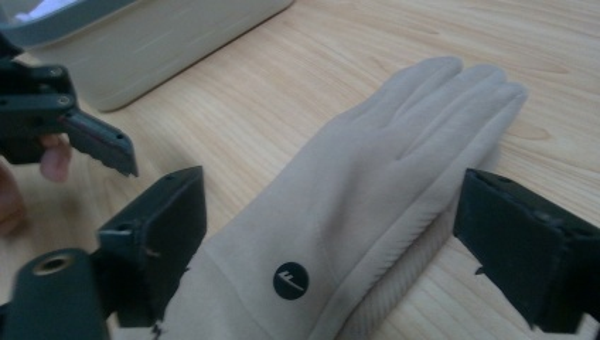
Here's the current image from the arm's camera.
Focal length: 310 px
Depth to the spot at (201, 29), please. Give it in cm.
28.6 cm.
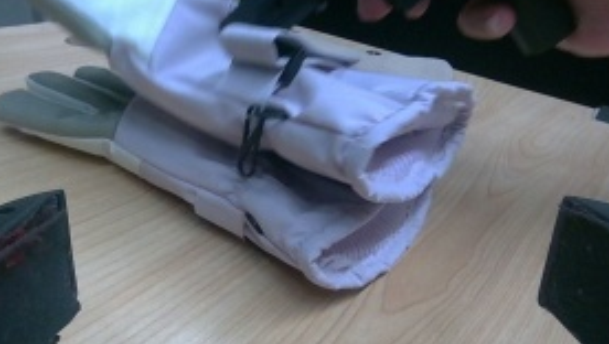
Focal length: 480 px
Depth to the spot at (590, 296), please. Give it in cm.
8.4 cm.
